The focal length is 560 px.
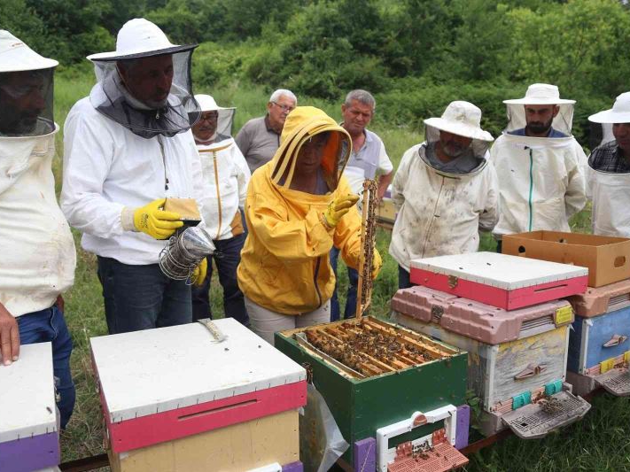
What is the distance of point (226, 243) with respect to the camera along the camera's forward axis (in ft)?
14.0

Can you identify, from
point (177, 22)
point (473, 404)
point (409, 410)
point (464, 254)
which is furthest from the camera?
point (177, 22)

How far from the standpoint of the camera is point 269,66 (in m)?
21.6

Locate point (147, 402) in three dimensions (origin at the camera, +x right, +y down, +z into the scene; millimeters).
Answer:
(-447, 445, 1485)

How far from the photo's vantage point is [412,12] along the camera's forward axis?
24064mm

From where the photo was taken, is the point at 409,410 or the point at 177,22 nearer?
the point at 409,410

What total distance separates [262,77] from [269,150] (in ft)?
57.7

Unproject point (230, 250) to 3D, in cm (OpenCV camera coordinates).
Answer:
(-65, 11, 429)

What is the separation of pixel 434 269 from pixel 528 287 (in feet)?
1.53

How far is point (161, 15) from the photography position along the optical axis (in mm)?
29062

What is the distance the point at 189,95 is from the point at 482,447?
85.8 inches

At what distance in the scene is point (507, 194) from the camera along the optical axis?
4052 millimetres

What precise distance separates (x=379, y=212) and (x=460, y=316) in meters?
4.42

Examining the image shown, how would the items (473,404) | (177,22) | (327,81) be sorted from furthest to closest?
1. (177,22)
2. (327,81)
3. (473,404)

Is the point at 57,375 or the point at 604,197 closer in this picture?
the point at 57,375

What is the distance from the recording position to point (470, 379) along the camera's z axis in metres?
2.48

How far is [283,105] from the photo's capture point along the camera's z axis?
198 inches

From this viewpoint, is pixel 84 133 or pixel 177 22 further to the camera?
pixel 177 22

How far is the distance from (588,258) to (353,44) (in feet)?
70.4

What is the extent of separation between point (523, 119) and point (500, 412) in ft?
7.93

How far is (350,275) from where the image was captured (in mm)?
4540

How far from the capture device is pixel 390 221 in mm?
6773

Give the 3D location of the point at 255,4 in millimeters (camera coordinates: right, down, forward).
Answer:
(-3183, -12400, 29816)
